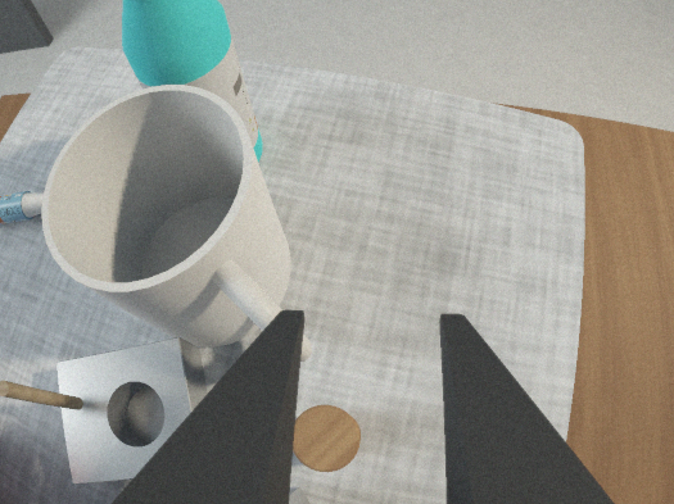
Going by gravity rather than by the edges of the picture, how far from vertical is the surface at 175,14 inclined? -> 21°
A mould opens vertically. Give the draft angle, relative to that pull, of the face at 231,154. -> 0°
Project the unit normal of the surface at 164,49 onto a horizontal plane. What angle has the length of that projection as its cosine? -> 21°
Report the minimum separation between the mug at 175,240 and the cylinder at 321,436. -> 19 mm
